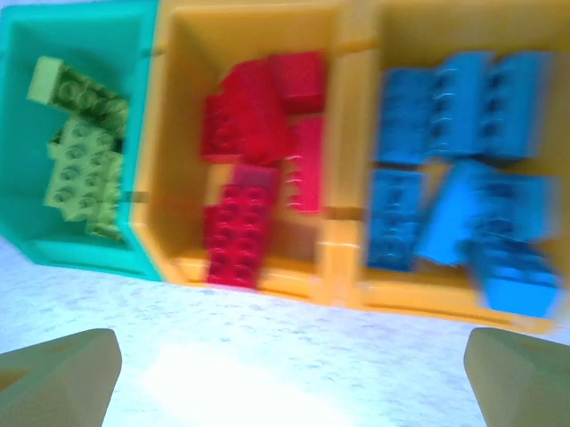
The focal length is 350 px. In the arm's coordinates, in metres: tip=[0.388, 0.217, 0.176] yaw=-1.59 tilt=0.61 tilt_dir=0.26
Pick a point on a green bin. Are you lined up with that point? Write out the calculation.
Green bin: at (89, 253)
Spot straight below the gripper: (327, 298)
Gap right in the picture ≈ -0.172 m
Gap up in the picture ≈ 0.029 m
Picture right, in the arm's axes = (cos(yaw), sin(yaw)) = (cos(-1.59), sin(-1.59)) = (-0.019, -1.000)
Picture up, in the arm's axes = (-sin(yaw), cos(yaw)) = (1.000, -0.019)
Move = gap right × picture right + gap up × picture up = -0.172 × (-0.019, -1.000) + 0.029 × (1.000, -0.019) = (0.032, 0.171) m
New position = tip + move = (0.388, 0.217) + (0.032, 0.171) = (0.420, 0.388) m
Distance to move = √(0.032² + 0.171²) = 0.174 m
Lined up (within 0.02 m)? 0.174 ≥ 0.02, so no
